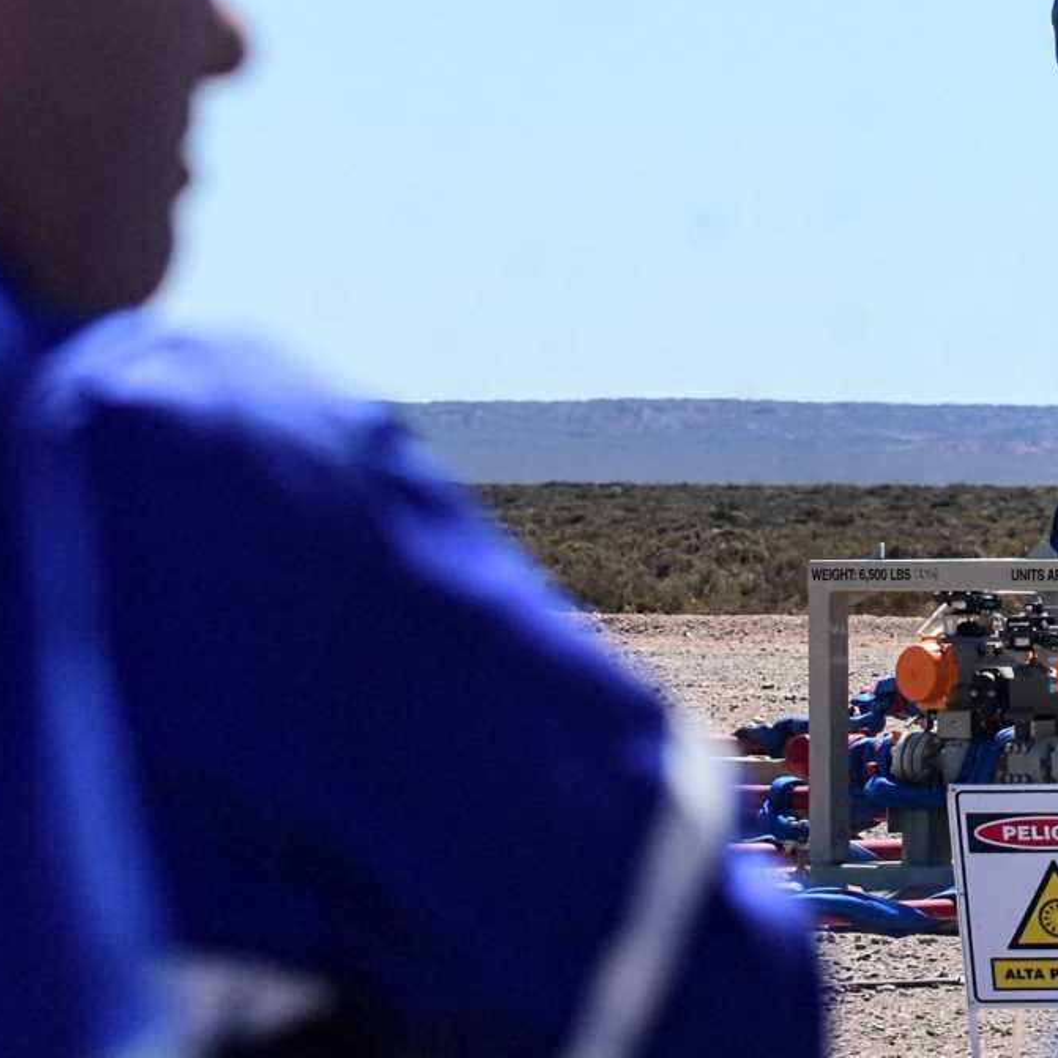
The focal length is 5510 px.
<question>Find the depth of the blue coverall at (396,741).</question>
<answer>109.0in</answer>
